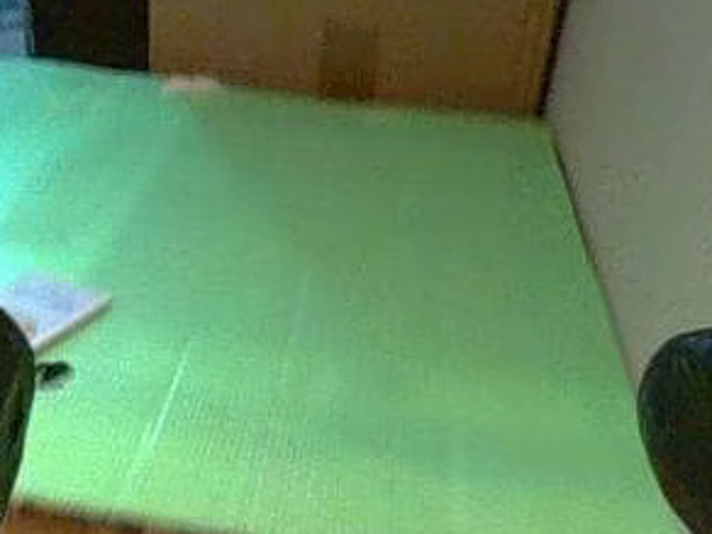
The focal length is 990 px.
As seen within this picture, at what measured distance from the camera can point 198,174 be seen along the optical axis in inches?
24.44

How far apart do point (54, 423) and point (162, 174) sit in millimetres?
256

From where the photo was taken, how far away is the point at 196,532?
35.0 centimetres

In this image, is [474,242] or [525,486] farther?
[474,242]

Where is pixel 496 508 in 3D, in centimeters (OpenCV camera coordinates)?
(5.2, 9.2, 38.4)

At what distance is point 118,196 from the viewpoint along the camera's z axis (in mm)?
582

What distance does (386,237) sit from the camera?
22.52 inches

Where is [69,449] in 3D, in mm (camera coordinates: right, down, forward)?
(-111, 71, 376)

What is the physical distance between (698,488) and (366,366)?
360mm

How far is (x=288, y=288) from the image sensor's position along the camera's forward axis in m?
0.51

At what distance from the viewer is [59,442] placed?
1.244 ft

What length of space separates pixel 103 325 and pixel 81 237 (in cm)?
9.0

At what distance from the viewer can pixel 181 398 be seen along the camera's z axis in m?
0.42

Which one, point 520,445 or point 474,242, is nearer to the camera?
point 520,445

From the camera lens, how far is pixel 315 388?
43.6 centimetres

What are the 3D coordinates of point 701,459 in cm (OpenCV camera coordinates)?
(3.3, 1.8, 9.7)

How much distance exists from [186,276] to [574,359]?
195 mm

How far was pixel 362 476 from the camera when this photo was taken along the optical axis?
0.39 meters

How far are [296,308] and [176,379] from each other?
8.5 centimetres

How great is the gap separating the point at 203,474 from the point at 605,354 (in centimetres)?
21.4
